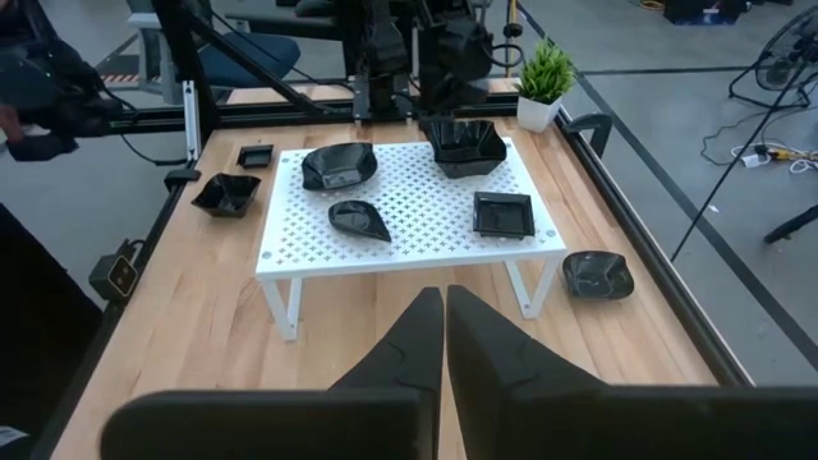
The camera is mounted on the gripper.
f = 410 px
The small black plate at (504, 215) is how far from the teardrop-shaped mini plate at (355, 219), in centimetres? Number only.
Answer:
15.7
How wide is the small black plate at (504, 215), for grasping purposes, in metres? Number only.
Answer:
0.062
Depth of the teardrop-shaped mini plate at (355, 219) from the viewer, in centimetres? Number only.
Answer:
43.0
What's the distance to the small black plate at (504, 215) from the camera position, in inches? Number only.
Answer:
17.4
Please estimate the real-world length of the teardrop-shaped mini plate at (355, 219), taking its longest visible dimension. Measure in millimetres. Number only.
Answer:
61
